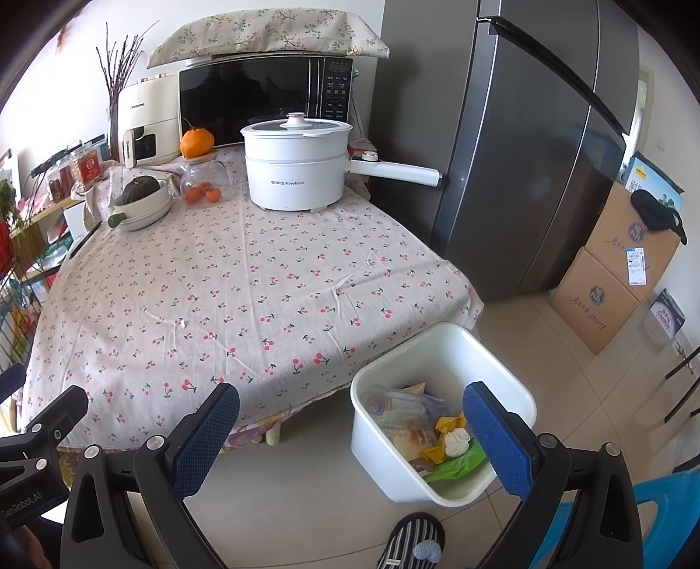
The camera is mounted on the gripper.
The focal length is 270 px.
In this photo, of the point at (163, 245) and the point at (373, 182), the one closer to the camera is the point at (163, 245).
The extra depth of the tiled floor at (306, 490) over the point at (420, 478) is 189 millimeters.
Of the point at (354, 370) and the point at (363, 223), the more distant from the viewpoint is the point at (363, 223).
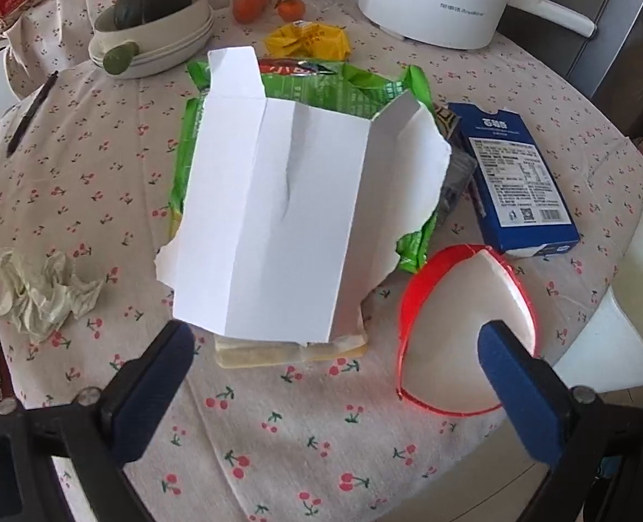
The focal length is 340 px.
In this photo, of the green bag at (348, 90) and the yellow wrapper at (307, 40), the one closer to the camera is the green bag.
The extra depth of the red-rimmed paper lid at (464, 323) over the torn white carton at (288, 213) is 56 millimeters.
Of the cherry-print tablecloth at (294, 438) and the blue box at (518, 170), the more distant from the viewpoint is the blue box.
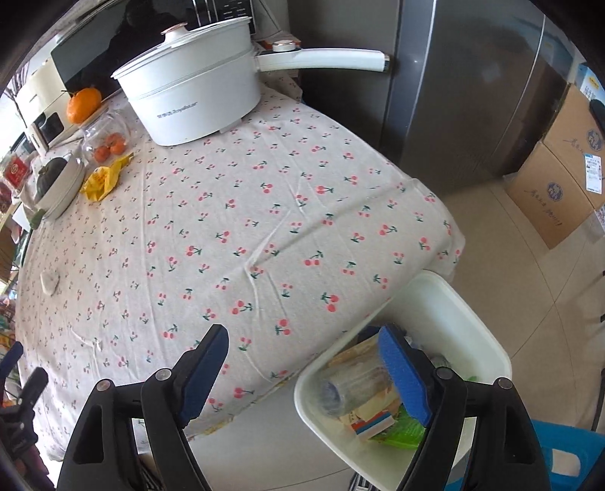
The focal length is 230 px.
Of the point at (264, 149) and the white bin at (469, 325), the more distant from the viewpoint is the point at (264, 149).
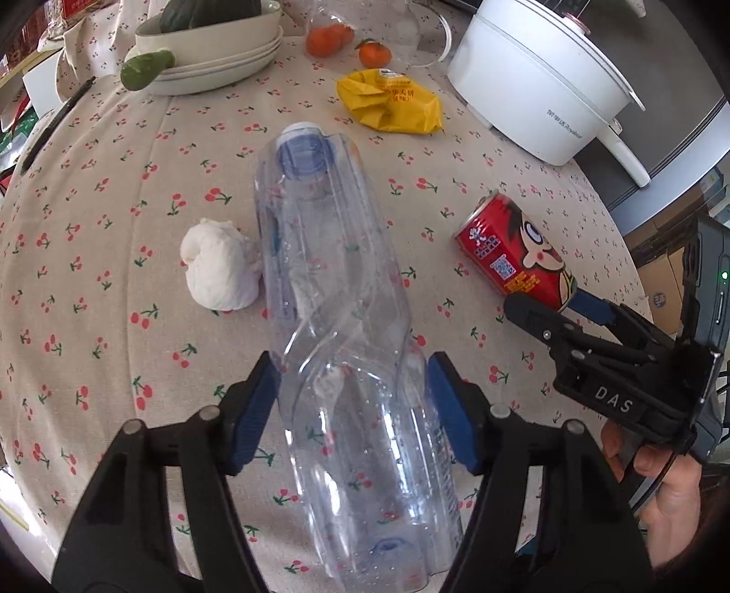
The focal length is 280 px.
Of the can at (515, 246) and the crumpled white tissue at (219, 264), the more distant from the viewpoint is the can.
